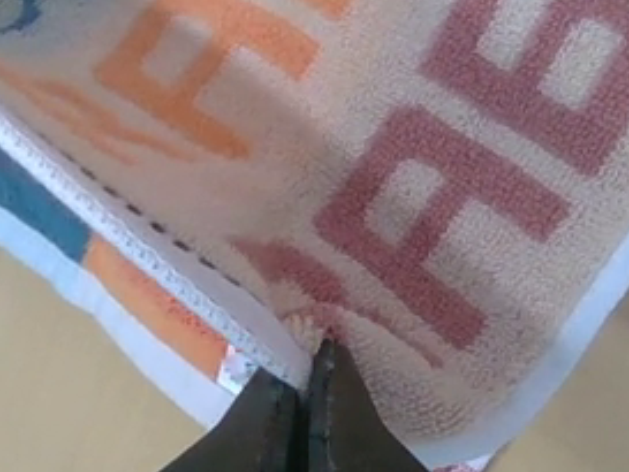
Is the spot at pixel 171,318 set back farther from the camera than the spot at pixel 337,277? Return a boolean.
Answer:
True
Can you tell me which is farther away, the spot at pixel 466,261 or the spot at pixel 24,408?
Answer:
The spot at pixel 24,408
Could you check if the spot at pixel 514,351 is closer to the camera than 3 inches? Return a boolean.
Answer:
False
the camera and the spot at pixel 505,203 more than 20 inches apart? Return a boolean.
Answer:
False
